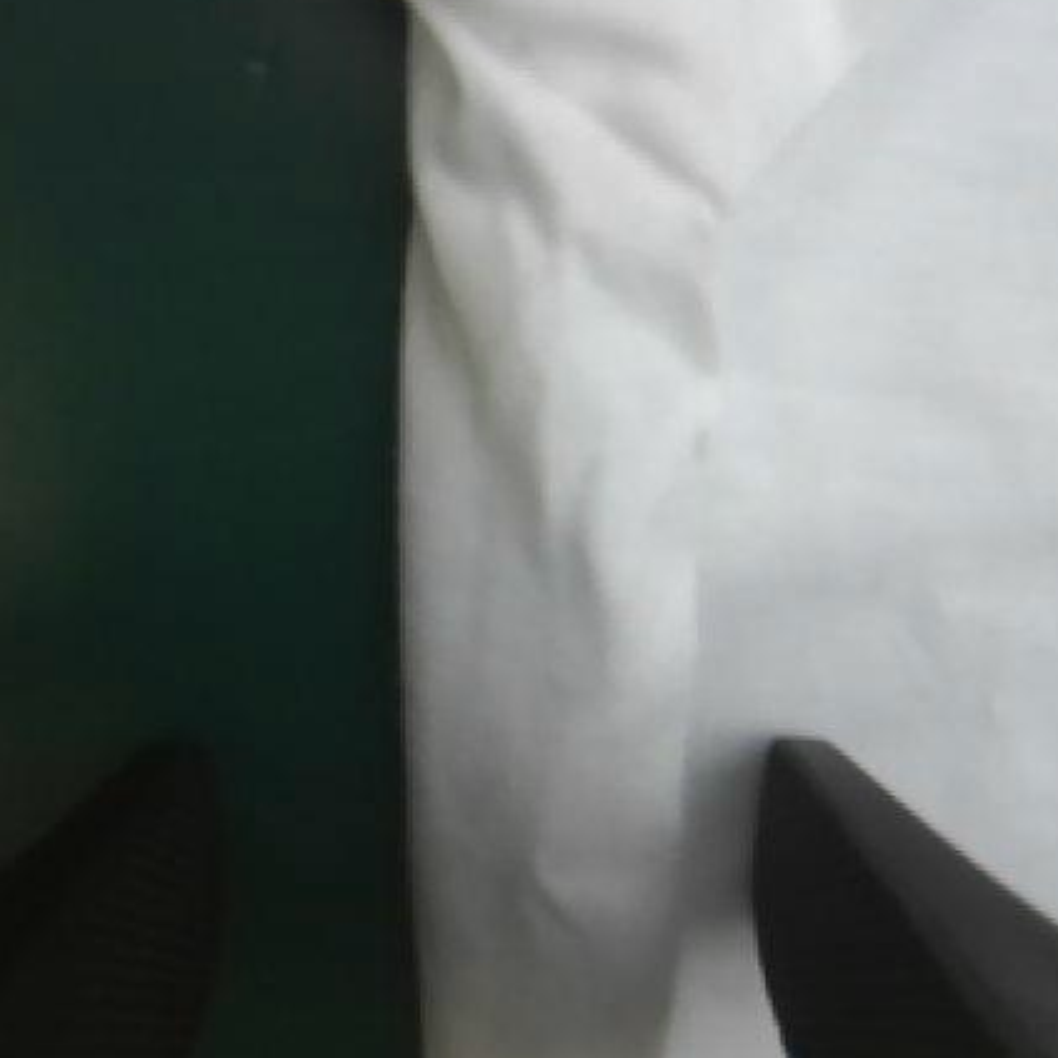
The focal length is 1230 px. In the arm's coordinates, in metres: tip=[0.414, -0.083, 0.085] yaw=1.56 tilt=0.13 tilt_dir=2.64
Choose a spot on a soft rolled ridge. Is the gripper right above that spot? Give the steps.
Soft rolled ridge: at (559, 591)
Where the gripper would land: (501, 825)
Offset right in the picture ≈ 0.006 m
Offset up in the picture ≈ 0.025 m
Picture right, in the arm's axes = (cos(yaw), sin(yaw)) = (cos(1.56), sin(1.56)) = (0.011, 1.000)
Picture up, in the arm's axes = (-sin(yaw), cos(yaw)) = (-1.000, 0.011)
Move = offset right × picture right + offset up × picture up = 0.006 × (0.011, 1.000) + 0.025 × (-1.000, 0.011) = (-0.025, 0.006) m
Goal = tip + move = (0.414, -0.083) + (-0.025, 0.006) = (0.389, -0.077) m
Length of the move = √((-0.025)² + 0.006²) = 0.026 m
Lined up (within 0.02 m)? 0.026 ≥ 0.02, so no
